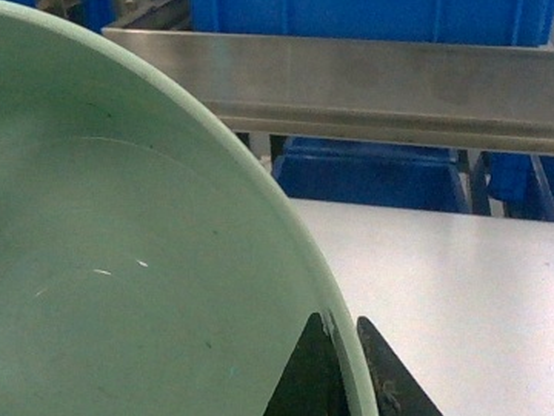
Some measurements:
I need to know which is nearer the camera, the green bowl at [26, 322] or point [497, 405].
The green bowl at [26, 322].
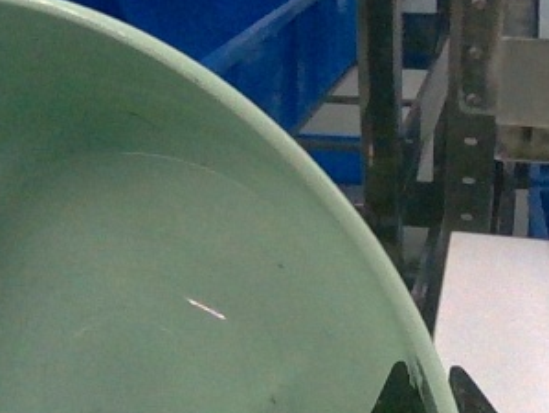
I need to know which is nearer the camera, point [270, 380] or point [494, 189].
Point [270, 380].
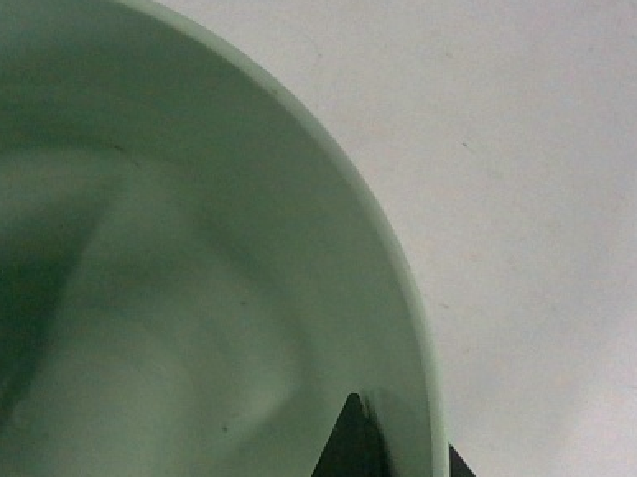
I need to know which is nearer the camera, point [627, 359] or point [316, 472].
Point [316, 472].
